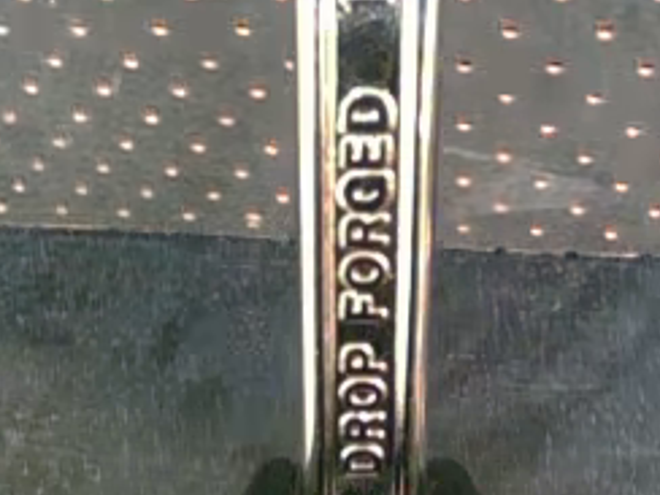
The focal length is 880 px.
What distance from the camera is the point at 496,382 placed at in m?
0.300

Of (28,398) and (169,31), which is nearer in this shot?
(169,31)

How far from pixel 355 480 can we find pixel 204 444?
223 millimetres

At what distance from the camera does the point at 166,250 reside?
1.128ft

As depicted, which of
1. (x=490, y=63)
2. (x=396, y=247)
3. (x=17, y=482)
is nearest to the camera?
(x=396, y=247)

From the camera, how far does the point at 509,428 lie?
0.957ft

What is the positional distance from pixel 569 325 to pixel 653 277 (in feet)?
0.120

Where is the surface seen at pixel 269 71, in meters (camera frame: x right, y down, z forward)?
(-0.019, -0.054, 0.268)

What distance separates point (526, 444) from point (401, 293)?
0.224m

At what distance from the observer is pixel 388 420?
0.085 m

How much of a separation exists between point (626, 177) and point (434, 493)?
21.9 cm

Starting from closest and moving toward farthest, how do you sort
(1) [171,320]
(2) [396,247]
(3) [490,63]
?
(2) [396,247] < (3) [490,63] < (1) [171,320]

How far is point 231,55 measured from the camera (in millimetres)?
266

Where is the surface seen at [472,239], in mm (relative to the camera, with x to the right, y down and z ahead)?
(52, -3, 321)

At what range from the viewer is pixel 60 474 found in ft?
0.993

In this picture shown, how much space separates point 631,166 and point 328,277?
0.735 ft

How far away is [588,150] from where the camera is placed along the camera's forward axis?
0.905ft

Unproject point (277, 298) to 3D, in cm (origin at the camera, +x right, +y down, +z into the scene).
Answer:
(-1.9, 1.9, 32.6)

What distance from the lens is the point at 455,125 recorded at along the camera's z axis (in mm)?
276

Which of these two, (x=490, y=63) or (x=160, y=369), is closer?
(x=490, y=63)

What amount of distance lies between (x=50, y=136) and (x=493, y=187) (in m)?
0.156

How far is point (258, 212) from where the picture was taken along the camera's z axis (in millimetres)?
327

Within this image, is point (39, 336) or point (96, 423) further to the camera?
point (39, 336)
